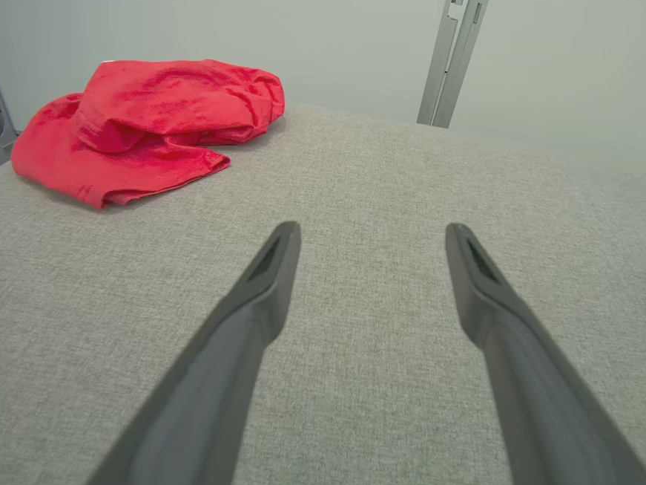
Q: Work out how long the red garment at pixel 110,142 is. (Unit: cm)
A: approximately 24.9 cm
